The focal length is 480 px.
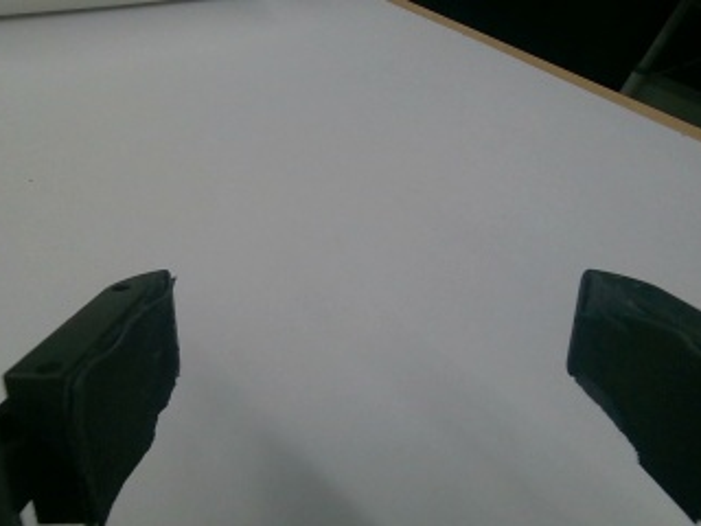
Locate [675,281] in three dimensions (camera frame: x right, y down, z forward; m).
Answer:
(0.156, 0.009, 0.234)

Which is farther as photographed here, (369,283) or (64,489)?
(369,283)

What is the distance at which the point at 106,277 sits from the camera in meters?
0.167

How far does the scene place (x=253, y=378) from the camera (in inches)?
5.94

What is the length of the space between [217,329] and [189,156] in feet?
0.343

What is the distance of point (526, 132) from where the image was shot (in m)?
0.320

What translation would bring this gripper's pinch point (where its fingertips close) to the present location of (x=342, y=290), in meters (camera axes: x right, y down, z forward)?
(-0.007, 0.004, 0.073)

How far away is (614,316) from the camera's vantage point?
0.281 ft

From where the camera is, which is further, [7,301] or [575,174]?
[575,174]

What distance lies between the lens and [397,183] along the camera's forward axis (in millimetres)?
246

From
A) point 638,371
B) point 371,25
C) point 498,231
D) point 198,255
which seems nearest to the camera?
point 638,371

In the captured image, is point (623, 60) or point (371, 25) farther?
point (623, 60)

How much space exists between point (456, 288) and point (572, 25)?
1856 millimetres

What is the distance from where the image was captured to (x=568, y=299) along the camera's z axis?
0.210 metres

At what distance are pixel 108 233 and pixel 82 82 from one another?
0.128 m

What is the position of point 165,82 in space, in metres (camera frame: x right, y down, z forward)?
(-0.109, -0.106, 0.273)

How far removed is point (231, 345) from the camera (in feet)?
0.518

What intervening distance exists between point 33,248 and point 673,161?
15.00 inches

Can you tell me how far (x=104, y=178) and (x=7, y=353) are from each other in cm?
9.1

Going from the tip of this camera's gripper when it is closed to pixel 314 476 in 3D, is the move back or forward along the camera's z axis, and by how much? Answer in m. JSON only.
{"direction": "forward", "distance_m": 0.021}

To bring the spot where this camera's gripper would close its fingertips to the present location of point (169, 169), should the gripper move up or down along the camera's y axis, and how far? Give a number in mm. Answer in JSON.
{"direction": "up", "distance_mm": 50}

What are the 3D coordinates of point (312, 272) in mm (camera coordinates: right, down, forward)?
(-15, 4, 189)

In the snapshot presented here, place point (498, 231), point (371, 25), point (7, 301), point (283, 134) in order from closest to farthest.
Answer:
point (7, 301) < point (498, 231) < point (283, 134) < point (371, 25)

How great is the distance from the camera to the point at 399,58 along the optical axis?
37.3 centimetres

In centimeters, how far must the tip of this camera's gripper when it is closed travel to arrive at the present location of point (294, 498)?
6.3

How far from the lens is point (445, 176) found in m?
0.260

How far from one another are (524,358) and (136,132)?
20.6 centimetres
